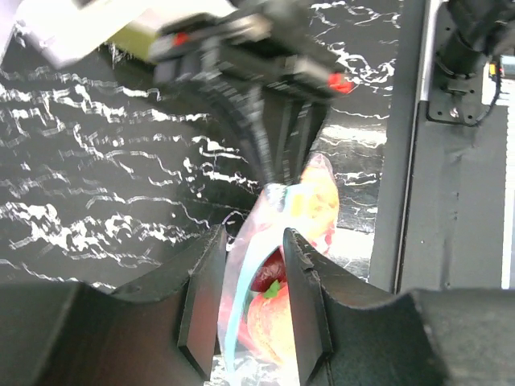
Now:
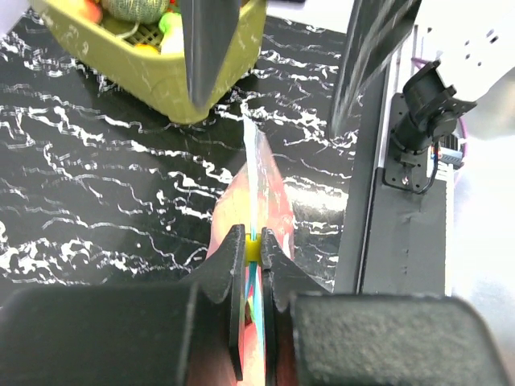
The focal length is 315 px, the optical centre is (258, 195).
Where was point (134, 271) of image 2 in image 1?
[173, 240]
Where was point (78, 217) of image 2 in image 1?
[115, 194]
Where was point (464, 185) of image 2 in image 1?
out of view
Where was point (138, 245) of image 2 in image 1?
[173, 215]
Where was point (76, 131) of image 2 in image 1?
[98, 108]
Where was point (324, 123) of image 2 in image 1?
[354, 57]
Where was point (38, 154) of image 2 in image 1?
[69, 137]
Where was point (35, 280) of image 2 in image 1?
[90, 255]
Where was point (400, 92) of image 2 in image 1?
[447, 1]
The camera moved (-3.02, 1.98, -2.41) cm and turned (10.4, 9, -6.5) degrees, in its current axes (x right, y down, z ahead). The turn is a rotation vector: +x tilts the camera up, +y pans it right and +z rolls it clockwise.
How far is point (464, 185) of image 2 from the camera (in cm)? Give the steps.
Match in image 1: out of view, so can't triangulate
Depth ~ 52.9 cm
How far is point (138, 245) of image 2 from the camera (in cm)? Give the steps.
Match in image 1: (173, 215)
Lens distortion: small
With the camera's turn undone = (173, 215) rotated by (-10.4, -9, 6.5) degrees = (109, 263)
Disparity in x = 109 - 138 = -29 px
Pixels from centre = 109 - 258 = -149 px
Depth = (focal length * move right - pixels from centre * move ahead) / disparity = (315 * (-3.02) - (-149) * (-2.41)) / (-29) = (-951.3 - 359.09) / (-29) = -1310.39 / (-29) = 45.2 cm
